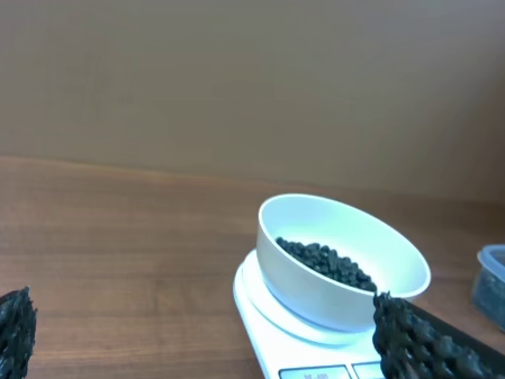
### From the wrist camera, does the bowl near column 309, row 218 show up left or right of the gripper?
Looks like right.

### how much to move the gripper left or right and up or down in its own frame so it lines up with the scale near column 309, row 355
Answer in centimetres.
Shift 8.6 centimetres right and 20.4 centimetres down.

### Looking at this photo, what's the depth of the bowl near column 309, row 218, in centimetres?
I'd estimate 43.4 centimetres.

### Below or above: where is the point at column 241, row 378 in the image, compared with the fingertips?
The point at column 241, row 378 appears below the fingertips in the image.

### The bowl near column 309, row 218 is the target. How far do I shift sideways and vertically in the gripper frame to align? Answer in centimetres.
It's 11.6 centimetres right and 15.6 centimetres down in the gripper's frame.

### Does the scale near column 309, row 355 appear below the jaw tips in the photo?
Yes.

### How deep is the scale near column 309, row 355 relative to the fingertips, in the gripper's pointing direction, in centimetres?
Approximately 15.0 centimetres.

